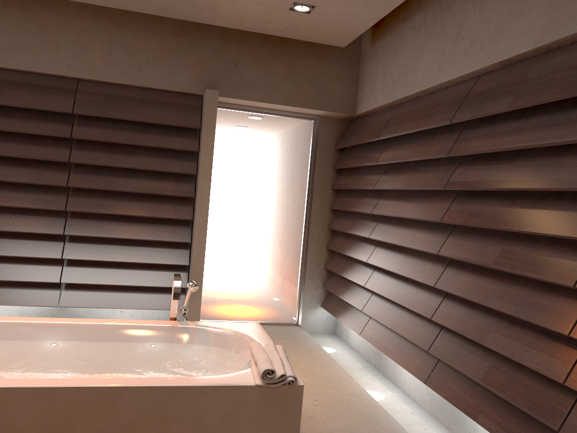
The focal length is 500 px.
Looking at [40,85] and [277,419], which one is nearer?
[277,419]

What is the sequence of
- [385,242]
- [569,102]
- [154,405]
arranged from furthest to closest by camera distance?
[385,242] → [569,102] → [154,405]

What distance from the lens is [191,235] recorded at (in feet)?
13.9

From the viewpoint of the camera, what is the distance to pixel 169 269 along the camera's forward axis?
13.7ft

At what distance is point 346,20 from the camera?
3557 millimetres

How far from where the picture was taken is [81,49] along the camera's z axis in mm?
3921

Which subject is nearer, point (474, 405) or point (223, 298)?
point (474, 405)

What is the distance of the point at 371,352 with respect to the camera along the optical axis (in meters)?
4.03

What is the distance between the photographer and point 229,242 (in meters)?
4.58

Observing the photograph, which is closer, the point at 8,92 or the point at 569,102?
the point at 569,102

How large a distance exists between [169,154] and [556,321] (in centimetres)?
310

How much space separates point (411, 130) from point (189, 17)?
1891 mm

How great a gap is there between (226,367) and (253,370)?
321mm

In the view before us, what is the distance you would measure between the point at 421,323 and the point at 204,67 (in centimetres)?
266

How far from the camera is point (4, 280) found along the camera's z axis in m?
3.81

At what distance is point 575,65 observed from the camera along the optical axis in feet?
6.90

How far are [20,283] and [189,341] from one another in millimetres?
2104

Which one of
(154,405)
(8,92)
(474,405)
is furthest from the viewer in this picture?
(8,92)

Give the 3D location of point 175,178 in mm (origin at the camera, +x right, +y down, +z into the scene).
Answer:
(-938, -316, 4150)

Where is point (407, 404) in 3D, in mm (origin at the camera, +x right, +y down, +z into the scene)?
(774, 1226, 3260)

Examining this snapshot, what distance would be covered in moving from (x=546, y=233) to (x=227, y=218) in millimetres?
2975

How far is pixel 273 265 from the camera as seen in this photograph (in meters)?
4.69

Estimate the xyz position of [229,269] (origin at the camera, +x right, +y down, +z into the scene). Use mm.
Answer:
(-541, 490, 4594)
